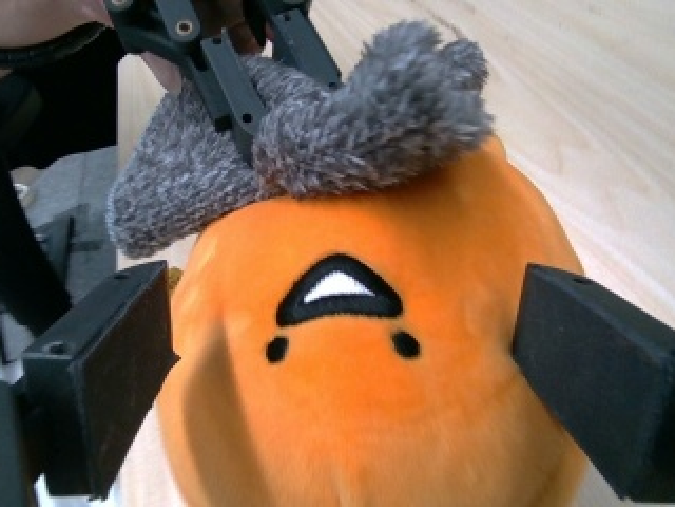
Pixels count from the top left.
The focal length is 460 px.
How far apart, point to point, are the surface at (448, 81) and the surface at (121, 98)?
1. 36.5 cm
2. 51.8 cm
1
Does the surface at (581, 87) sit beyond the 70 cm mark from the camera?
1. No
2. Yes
1
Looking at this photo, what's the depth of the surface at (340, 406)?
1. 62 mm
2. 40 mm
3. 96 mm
3
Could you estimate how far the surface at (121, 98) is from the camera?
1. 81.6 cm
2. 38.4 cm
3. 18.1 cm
2
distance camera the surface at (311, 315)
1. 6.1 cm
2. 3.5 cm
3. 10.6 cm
3
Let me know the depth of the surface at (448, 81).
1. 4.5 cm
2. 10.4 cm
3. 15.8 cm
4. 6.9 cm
2
